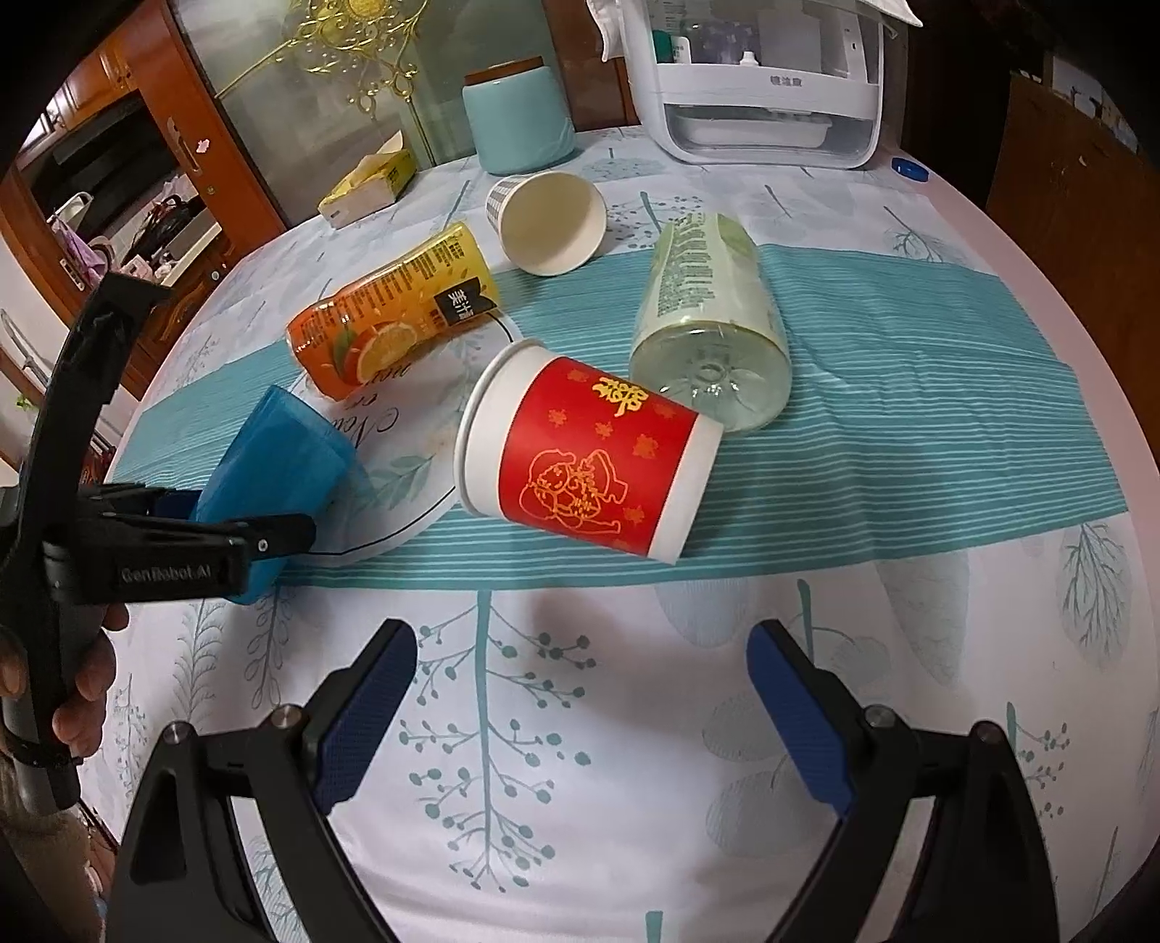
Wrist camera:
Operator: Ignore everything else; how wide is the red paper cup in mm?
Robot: 77 mm
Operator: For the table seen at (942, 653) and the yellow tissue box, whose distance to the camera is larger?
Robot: the yellow tissue box
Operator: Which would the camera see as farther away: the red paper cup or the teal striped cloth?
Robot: the teal striped cloth
